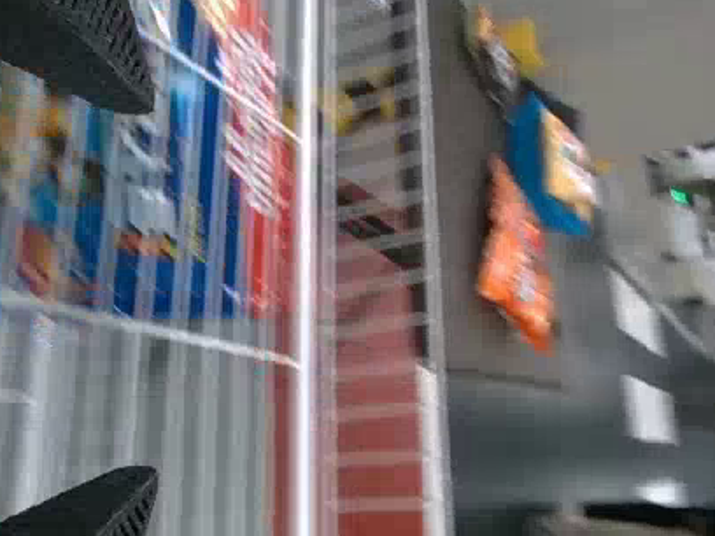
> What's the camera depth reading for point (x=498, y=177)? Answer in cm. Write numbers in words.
One hundred twenty-eight centimetres.
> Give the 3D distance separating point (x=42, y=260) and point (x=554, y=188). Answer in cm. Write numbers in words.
One hundred fourteen centimetres.
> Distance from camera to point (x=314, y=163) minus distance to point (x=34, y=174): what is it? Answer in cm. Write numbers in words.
Seven centimetres.
